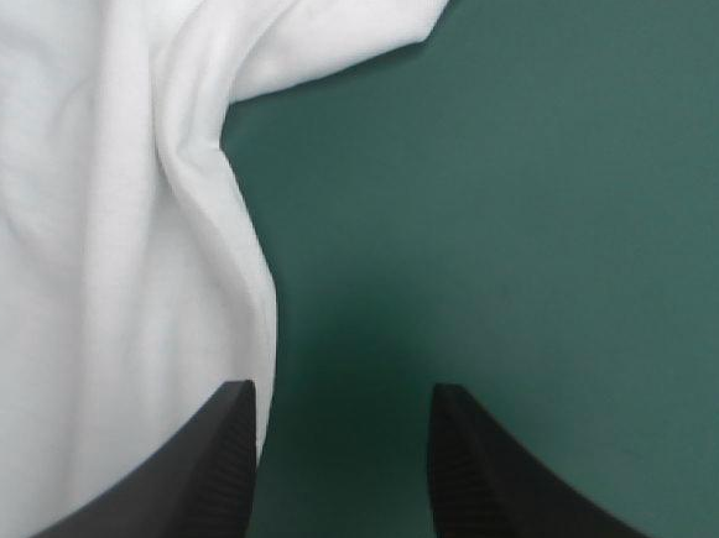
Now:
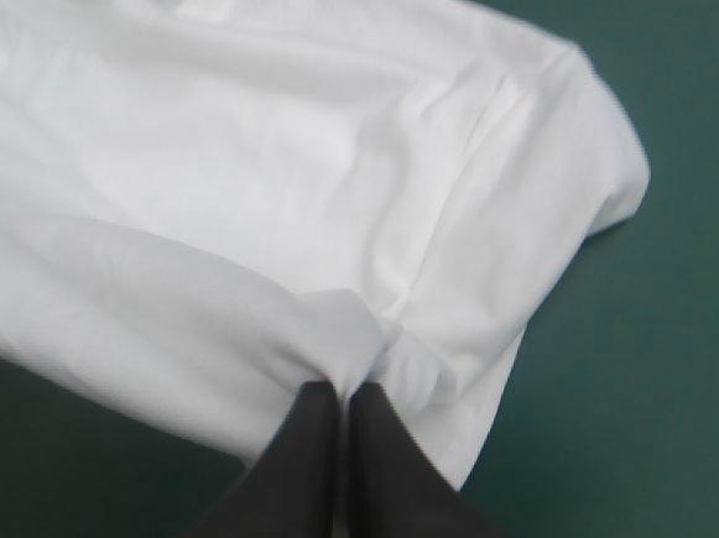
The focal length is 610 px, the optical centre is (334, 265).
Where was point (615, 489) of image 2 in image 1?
out of view
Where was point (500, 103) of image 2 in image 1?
out of view
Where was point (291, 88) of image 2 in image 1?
out of view
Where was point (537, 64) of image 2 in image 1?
out of view
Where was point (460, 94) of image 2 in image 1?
out of view
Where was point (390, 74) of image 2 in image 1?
out of view
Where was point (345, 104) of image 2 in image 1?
out of view
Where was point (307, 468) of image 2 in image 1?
on the gripper
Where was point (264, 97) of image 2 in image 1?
out of view
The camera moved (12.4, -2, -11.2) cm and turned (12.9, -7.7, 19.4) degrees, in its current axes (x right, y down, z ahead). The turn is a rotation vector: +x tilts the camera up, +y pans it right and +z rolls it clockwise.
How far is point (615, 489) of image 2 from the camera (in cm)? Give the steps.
Match in image 1: out of view, so can't triangulate
Depth ≈ 22.4 cm
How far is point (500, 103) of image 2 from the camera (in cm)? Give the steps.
Match in image 1: out of view, so can't triangulate
Depth ≈ 25.6 cm
